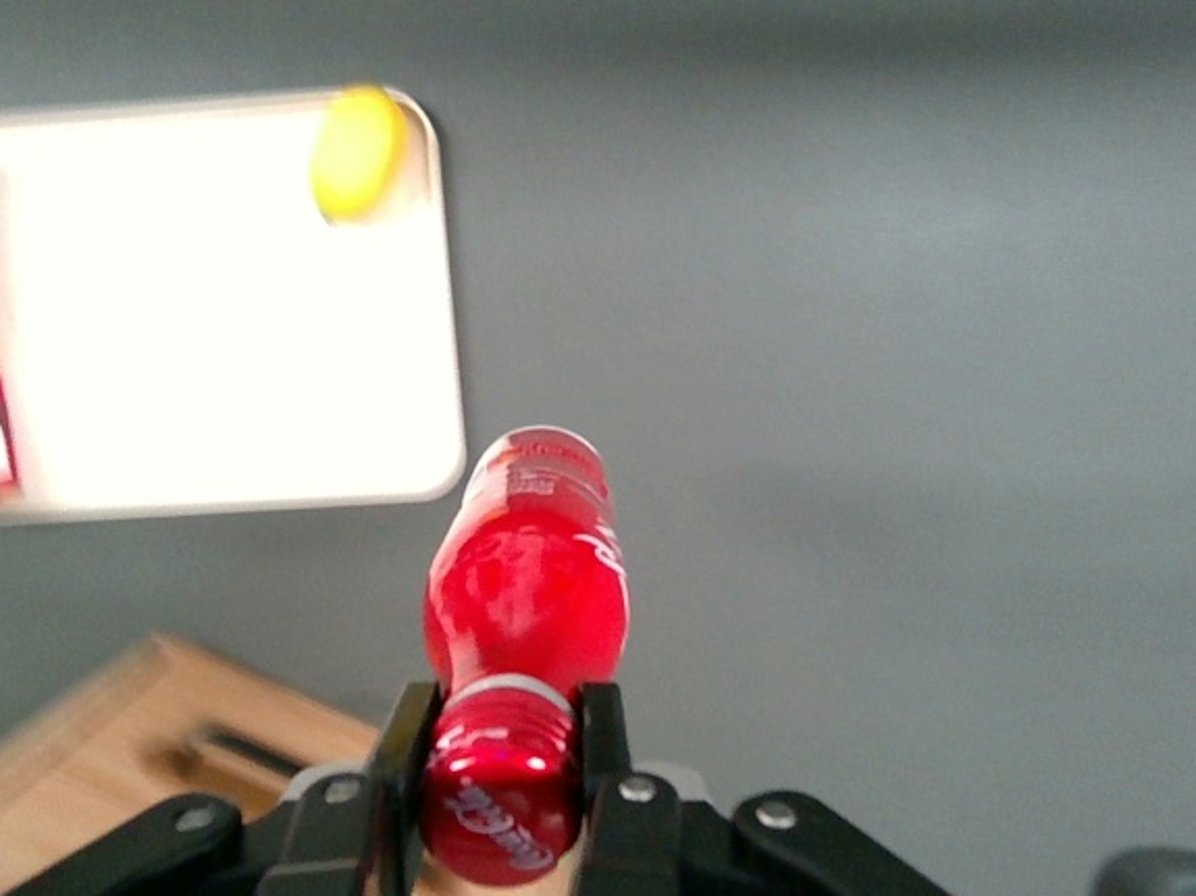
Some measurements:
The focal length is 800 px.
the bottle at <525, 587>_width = 4 cm
